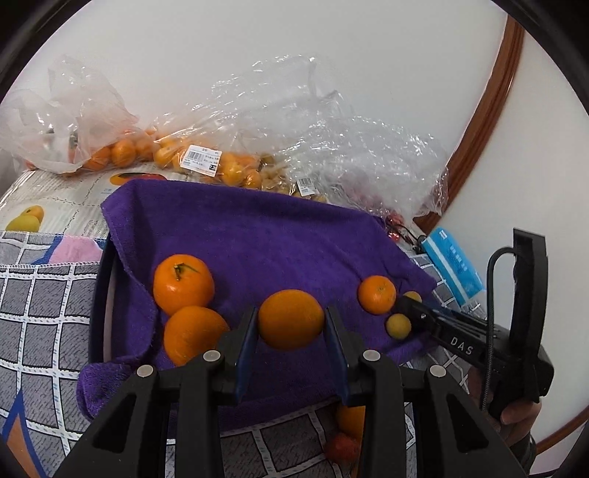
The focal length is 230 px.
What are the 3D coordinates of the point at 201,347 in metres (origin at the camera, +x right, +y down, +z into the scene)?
(-0.046, 0.047, 0.103)

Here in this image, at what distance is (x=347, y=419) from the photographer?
11.6 centimetres

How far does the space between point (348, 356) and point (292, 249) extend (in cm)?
17.7

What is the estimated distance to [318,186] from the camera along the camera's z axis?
333 millimetres

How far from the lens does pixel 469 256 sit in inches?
19.85

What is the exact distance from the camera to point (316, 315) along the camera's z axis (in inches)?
4.30

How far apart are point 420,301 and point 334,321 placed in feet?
0.546

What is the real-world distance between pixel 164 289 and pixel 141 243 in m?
0.065

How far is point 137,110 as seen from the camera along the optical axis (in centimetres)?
25.2

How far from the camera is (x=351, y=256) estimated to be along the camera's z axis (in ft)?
0.928

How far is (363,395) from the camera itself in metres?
0.063

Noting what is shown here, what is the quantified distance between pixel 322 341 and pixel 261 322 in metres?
0.086

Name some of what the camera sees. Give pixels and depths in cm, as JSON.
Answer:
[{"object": "purple towel", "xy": [258, 239], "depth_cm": 23.4}, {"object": "orange", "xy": [291, 318], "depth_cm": 10.4}]

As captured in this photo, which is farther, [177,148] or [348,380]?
[177,148]

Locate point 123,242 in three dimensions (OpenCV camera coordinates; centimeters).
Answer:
(-11.8, -1.0, 12.8)

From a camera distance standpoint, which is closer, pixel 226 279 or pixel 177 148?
pixel 226 279

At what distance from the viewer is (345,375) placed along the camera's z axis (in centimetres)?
7.0

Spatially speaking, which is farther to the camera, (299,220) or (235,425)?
(299,220)
